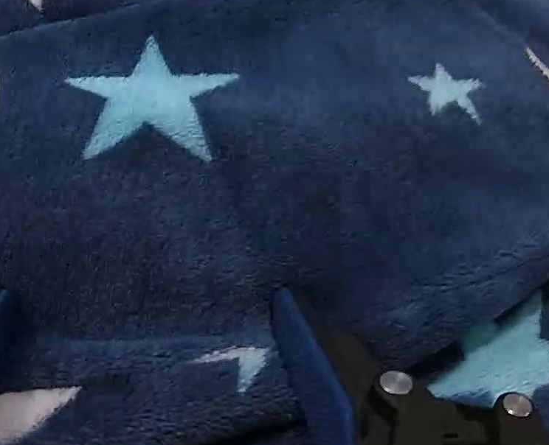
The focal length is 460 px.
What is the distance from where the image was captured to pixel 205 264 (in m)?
0.108

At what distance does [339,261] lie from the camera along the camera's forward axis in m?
0.115

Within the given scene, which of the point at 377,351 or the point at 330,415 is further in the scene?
the point at 377,351

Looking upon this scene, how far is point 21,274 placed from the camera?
0.097 metres

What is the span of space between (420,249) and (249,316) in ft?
0.160

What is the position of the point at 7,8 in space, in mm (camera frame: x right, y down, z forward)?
(-105, -88, 146)

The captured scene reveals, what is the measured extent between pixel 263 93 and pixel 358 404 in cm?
9.2

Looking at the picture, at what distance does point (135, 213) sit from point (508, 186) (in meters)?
0.110

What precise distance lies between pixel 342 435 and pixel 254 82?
102mm

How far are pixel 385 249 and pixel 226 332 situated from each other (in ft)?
0.151

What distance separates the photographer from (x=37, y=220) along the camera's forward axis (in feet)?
0.338

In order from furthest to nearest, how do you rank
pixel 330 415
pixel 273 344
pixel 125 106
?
pixel 125 106 → pixel 273 344 → pixel 330 415

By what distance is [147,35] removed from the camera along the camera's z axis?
13.8 centimetres

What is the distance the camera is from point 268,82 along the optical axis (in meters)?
0.134

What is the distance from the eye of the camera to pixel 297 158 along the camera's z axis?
4.85 inches

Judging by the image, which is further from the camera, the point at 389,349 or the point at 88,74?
the point at 88,74

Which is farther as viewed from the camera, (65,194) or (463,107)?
(463,107)

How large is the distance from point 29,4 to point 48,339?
0.137 metres

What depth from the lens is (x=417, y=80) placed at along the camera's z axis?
0.457 ft

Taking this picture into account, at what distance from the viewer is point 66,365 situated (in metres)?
0.090

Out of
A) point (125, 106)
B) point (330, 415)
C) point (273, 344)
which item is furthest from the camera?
point (125, 106)

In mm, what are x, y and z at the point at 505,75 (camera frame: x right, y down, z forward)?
(86, -48, 142)

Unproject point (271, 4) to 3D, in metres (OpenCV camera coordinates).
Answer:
(0.002, -0.075, 0.146)
